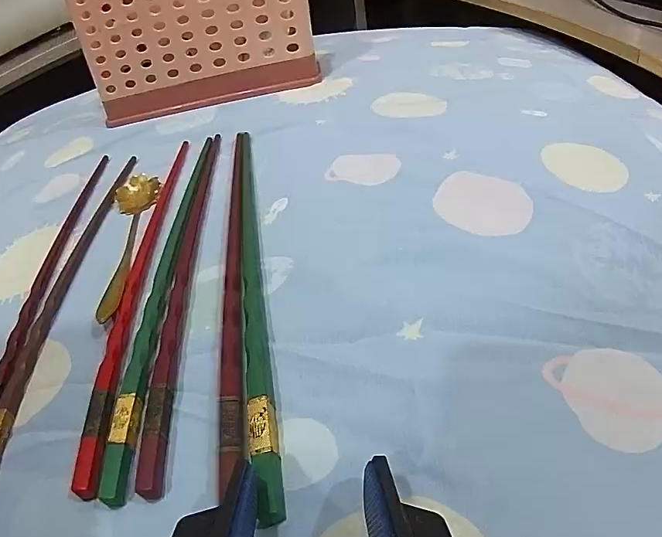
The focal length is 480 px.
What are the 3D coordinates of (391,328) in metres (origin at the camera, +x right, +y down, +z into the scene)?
(0.021, 0.020, 0.163)

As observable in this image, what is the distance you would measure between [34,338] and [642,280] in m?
0.261

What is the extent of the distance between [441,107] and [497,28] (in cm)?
27.9

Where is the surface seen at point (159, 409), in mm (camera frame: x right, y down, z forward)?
(-55, 44, 143)

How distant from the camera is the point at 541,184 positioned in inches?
8.82

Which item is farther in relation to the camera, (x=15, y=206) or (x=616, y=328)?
(x=15, y=206)

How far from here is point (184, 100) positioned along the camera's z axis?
35.8cm

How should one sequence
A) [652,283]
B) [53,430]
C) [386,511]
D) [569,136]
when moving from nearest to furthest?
[386,511] < [53,430] < [652,283] < [569,136]

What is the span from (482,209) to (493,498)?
133 millimetres

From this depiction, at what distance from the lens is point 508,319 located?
0.161 m

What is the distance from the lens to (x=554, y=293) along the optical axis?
168 mm

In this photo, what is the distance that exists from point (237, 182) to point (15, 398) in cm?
15.1

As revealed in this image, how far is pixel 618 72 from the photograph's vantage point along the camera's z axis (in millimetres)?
381

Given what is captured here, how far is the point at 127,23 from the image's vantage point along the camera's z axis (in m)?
0.311

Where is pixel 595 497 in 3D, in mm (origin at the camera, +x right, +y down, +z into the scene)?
(76, 60, 108)

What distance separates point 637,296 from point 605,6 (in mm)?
500

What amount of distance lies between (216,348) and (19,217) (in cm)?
21.2

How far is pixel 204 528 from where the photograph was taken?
0.262ft

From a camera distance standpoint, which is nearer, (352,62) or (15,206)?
(15,206)

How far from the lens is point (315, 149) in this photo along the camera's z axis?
268 millimetres

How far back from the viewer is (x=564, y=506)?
0.108m

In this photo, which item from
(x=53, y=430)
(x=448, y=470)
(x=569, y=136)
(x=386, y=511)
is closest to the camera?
(x=386, y=511)

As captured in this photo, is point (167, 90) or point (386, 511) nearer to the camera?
point (386, 511)
